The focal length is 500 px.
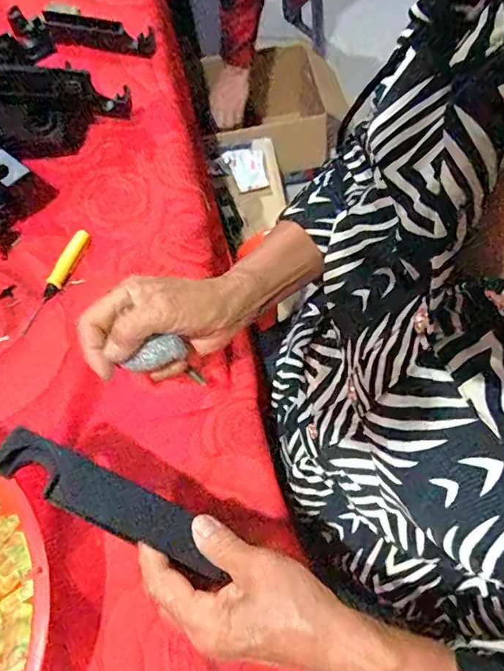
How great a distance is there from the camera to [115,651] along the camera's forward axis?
1.130ft

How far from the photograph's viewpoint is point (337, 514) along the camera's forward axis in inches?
15.86

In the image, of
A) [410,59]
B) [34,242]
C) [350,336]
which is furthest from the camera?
[34,242]

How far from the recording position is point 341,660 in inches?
9.71

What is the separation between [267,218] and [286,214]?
1.761ft

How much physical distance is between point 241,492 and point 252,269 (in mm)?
175

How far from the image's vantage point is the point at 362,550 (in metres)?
0.39

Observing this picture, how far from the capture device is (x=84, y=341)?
33.7 centimetres

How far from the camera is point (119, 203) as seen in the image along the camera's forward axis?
1.796ft

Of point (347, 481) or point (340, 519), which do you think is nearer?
point (347, 481)

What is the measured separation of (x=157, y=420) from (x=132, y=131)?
1.230ft

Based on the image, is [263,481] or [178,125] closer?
[263,481]

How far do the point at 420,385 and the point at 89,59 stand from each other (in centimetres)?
61.6

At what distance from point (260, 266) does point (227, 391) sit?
0.387ft

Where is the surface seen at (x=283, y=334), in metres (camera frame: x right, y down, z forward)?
(0.034, -0.001, 0.546)

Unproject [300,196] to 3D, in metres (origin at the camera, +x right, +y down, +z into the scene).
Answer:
(0.041, -0.117, 0.418)

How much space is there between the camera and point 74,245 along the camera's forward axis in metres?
0.51

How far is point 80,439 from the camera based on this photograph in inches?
16.16

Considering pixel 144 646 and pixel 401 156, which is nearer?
pixel 401 156

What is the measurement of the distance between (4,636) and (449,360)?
339mm

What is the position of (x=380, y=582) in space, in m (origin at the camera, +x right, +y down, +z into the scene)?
(0.100, 0.193, 0.386)

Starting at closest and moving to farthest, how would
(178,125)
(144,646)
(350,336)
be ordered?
(350,336) → (144,646) → (178,125)

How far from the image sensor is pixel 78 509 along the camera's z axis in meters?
0.30
